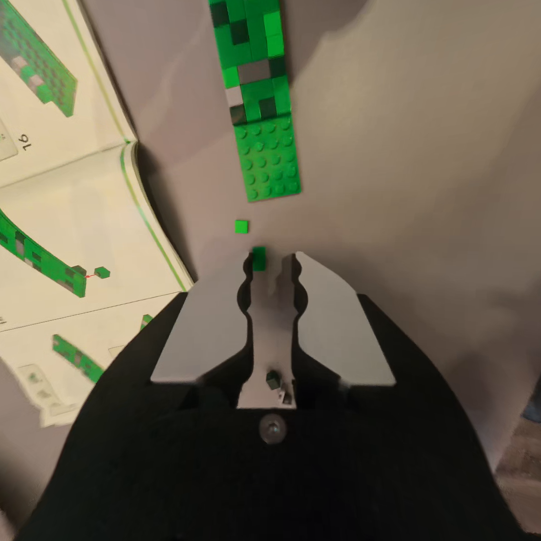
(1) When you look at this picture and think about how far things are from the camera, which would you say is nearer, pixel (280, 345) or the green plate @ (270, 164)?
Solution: the green plate @ (270, 164)
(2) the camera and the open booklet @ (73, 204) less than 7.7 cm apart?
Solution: no
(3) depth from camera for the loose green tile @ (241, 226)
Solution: roughly 14.2 cm
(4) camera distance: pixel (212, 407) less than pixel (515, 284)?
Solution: yes
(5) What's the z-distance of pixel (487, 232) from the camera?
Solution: roughly 14.0 cm
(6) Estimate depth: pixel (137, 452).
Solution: roughly 4.6 cm
